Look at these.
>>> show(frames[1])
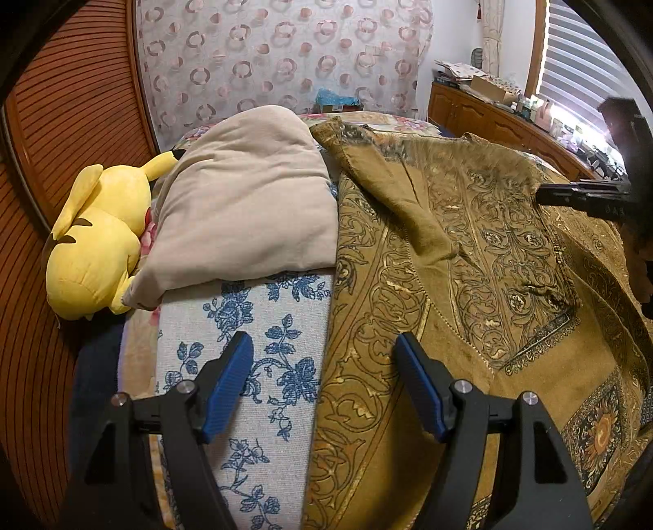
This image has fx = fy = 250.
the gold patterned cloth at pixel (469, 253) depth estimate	0.155 m
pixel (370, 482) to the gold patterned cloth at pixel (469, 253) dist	0.153 m
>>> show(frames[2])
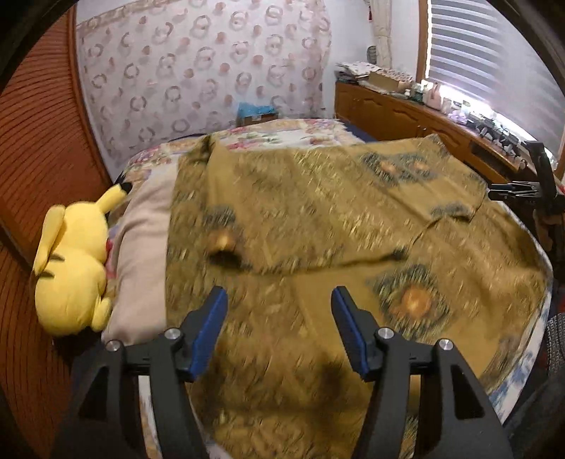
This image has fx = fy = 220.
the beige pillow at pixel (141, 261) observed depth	0.186 m
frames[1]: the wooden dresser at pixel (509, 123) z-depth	1.066 m
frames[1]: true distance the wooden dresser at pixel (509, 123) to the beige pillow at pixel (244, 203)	1.786 m
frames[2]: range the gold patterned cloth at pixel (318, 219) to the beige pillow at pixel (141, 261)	0.197 m
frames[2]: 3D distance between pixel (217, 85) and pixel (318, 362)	2.024 m
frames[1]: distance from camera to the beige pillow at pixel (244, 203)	0.152 m
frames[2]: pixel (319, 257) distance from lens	0.208 m
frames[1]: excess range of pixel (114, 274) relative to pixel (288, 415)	0.241 m
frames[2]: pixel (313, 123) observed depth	1.327 m
